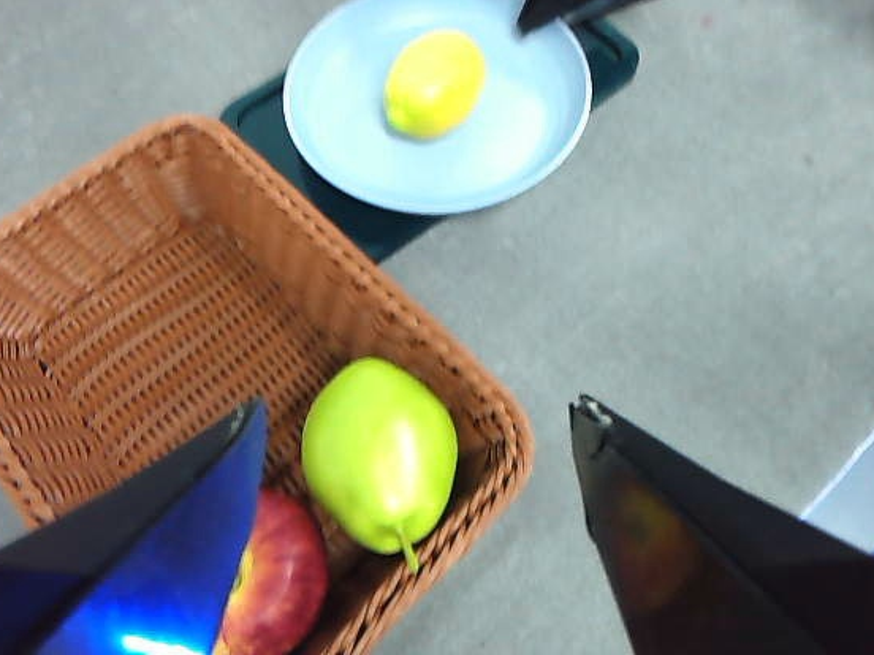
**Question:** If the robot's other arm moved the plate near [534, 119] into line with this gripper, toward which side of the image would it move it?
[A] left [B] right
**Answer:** [A]

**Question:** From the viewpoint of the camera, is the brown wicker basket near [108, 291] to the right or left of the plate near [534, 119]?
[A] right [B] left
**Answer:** [B]

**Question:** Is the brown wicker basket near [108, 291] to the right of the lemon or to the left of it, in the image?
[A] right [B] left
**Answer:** [B]

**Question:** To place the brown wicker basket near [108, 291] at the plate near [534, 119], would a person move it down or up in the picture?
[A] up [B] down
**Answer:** [A]

